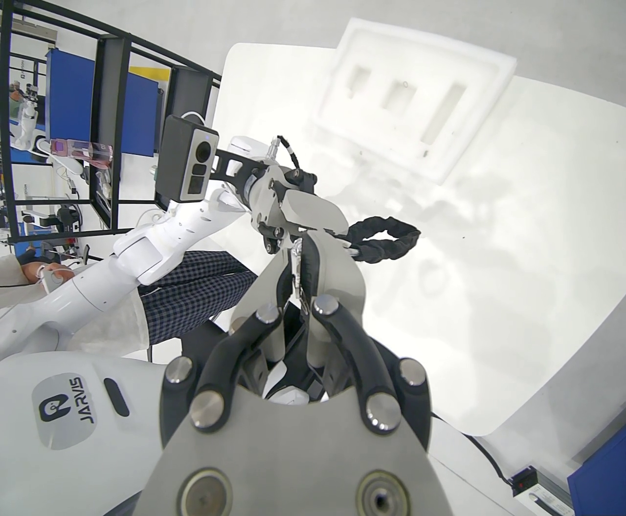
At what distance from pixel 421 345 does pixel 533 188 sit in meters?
0.344

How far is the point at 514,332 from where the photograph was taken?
1.233 feet

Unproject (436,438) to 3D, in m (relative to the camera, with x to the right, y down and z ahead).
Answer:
(0.663, 0.938, 1.089)

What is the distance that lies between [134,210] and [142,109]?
1047 millimetres

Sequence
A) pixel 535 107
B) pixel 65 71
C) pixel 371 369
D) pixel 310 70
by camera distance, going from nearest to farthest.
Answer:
pixel 371 369 < pixel 535 107 < pixel 310 70 < pixel 65 71

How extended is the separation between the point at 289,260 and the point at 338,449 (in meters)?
0.083

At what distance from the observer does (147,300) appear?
0.842 meters

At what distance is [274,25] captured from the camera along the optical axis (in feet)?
4.271

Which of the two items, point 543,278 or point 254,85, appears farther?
point 254,85

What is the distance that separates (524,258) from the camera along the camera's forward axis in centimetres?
35.8

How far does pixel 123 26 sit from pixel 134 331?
3124mm

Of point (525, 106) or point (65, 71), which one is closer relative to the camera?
point (525, 106)

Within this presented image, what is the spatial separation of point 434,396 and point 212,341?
0.975 m

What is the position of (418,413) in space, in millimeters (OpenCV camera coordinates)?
(31, 45, 61)

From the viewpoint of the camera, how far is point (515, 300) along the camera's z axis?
371 millimetres

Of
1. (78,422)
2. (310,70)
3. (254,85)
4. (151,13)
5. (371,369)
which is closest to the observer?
(371,369)

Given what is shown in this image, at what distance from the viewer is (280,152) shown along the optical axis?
23.98 inches

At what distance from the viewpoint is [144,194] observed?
2220 millimetres

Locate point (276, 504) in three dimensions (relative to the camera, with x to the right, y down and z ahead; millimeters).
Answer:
(-5, 52, 44)

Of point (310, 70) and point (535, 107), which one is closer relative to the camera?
point (535, 107)

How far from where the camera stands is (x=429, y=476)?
47mm

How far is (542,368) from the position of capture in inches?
14.01

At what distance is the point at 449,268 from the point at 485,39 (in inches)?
41.80
